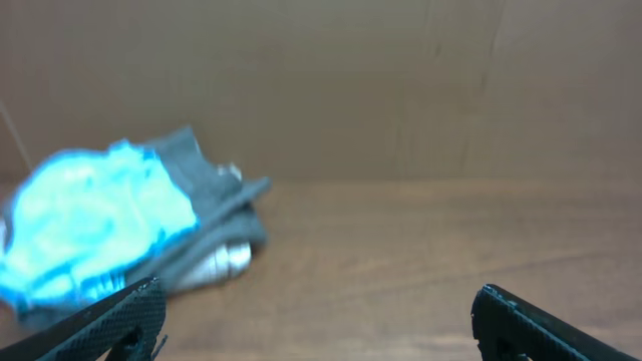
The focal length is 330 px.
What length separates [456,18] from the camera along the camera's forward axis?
1.740ft

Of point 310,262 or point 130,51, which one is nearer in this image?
point 310,262

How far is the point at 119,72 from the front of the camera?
50.8 centimetres

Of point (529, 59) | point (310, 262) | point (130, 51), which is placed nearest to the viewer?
point (310, 262)

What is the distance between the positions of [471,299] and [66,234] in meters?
0.42

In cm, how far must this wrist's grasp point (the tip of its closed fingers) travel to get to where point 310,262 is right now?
32.5

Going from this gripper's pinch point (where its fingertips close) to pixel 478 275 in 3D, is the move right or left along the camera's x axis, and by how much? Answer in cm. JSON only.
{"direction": "right", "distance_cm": 19.5}

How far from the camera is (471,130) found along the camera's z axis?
2.059 ft

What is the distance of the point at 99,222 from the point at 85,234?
1.8 cm

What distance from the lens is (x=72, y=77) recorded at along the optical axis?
19.86 inches

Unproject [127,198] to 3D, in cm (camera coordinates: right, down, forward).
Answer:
(-22.1, 1.9, 36.9)

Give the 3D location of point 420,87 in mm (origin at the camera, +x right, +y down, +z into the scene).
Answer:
(175, -166, 577)

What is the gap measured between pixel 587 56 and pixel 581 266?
1.325ft

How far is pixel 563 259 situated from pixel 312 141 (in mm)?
421

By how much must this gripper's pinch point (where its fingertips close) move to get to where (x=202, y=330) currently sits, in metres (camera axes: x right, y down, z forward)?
(-0.115, 0.111, 0.219)

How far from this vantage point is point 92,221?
12.90 inches

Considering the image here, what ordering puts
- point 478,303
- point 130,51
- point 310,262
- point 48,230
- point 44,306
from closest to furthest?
point 478,303, point 44,306, point 48,230, point 310,262, point 130,51

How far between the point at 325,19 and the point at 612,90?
0.57 meters

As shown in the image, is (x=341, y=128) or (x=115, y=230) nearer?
(x=115, y=230)

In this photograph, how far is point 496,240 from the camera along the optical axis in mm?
473

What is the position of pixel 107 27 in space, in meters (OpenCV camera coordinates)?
(-0.317, -0.228, 0.478)

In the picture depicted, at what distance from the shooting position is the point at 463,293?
37.2 centimetres

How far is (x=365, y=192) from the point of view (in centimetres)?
59.8

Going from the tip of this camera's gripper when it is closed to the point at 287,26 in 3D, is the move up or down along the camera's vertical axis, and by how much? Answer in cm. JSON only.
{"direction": "up", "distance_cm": 27.5}

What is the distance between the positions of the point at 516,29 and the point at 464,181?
0.934ft

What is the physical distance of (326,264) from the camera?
410 millimetres

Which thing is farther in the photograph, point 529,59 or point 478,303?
point 529,59
